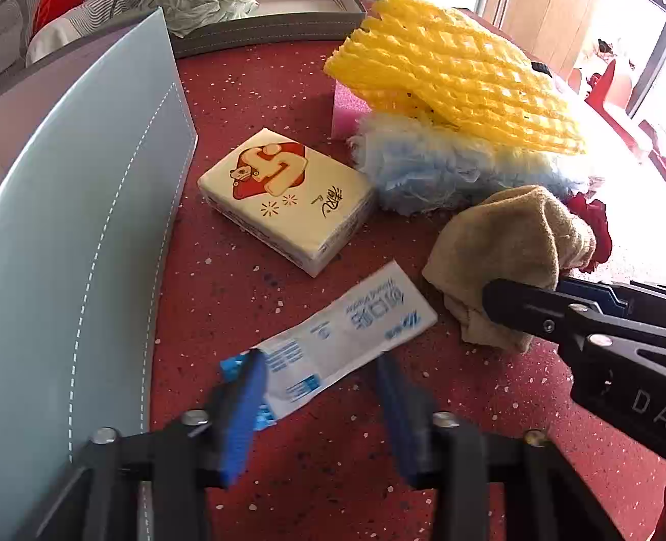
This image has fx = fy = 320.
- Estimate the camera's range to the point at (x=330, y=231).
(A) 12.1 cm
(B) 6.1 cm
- A
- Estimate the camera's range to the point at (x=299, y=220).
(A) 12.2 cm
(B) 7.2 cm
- A
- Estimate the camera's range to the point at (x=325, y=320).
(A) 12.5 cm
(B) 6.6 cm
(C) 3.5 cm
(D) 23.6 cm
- A
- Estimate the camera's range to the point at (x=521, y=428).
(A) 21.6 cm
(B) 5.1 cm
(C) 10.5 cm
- C
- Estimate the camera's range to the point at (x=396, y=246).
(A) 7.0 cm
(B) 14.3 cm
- B
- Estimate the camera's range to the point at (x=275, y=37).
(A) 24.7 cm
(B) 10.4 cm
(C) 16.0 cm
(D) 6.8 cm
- A
